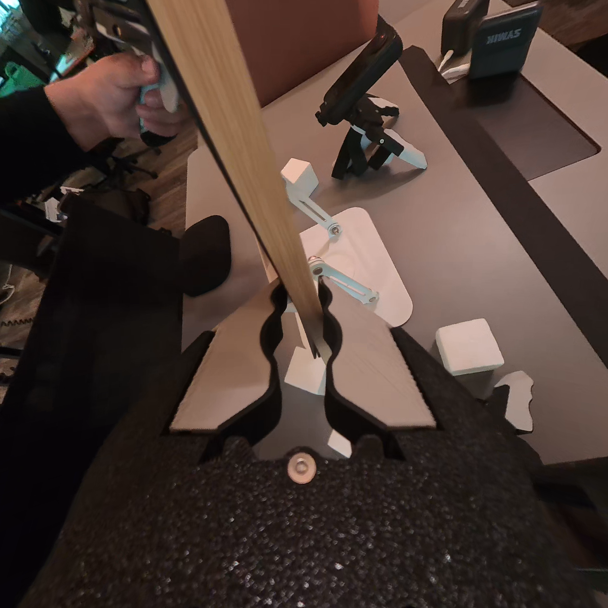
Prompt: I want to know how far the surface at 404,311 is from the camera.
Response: 351 mm

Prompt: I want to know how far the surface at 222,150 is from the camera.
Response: 65 mm

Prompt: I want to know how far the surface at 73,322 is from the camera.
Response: 392 mm

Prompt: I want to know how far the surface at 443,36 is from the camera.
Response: 458 mm

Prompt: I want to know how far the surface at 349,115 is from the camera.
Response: 379 mm

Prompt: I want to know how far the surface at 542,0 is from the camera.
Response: 1415 mm

